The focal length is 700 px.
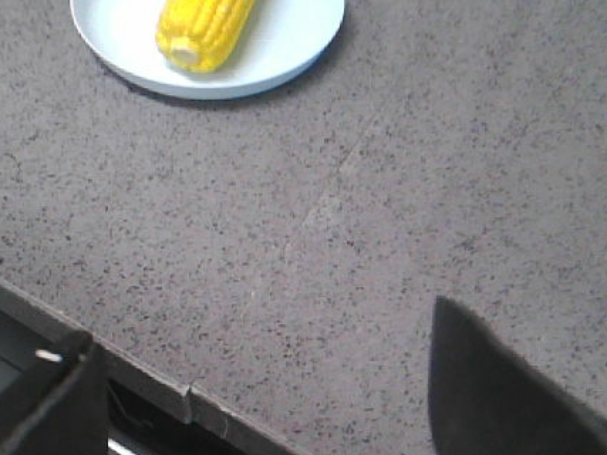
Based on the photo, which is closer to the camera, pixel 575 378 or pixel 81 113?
pixel 575 378

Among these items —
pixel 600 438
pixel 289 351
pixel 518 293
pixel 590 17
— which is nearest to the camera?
pixel 600 438

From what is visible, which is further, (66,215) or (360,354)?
(66,215)

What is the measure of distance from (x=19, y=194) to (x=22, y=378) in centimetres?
31.1

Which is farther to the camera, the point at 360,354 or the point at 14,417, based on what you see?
the point at 360,354

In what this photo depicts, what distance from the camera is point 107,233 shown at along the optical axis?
37.0 cm

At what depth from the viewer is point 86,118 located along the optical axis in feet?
1.367

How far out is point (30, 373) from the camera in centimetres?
9.7

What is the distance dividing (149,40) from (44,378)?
0.397m

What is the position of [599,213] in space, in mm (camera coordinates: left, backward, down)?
(-165, -407, -8)

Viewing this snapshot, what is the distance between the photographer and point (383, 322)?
35.5cm

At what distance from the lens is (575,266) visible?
0.385 meters

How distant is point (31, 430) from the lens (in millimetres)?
84

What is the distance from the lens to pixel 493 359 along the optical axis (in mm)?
99

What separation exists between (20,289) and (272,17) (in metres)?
0.253

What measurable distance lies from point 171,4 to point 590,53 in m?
0.286

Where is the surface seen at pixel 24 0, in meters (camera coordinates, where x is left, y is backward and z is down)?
(0.196, -0.476, -0.159)

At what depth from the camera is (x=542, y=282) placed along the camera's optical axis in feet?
1.238

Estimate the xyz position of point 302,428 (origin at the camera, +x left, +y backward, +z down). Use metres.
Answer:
(0.001, -0.320, 0.089)

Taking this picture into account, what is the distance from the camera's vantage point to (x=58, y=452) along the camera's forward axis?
9.2 centimetres

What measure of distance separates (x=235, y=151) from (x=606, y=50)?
0.272 meters

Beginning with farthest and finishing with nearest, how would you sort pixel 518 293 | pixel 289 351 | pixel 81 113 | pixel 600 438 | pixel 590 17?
pixel 590 17
pixel 81 113
pixel 518 293
pixel 289 351
pixel 600 438

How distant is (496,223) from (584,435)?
1.068 ft
